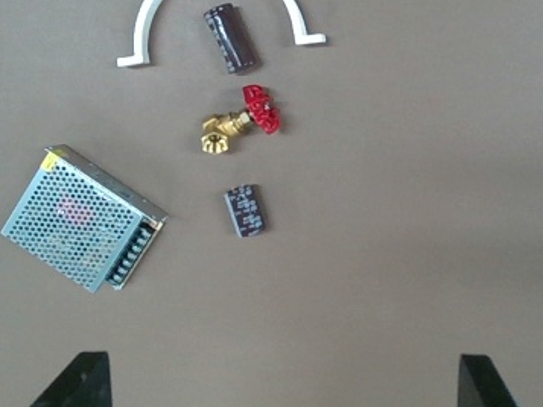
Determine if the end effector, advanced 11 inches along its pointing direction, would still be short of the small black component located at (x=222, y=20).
yes

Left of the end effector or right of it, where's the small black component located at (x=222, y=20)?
left

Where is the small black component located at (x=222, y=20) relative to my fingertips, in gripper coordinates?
3.2 inches left, 6.4 inches up and 15.8 inches forward

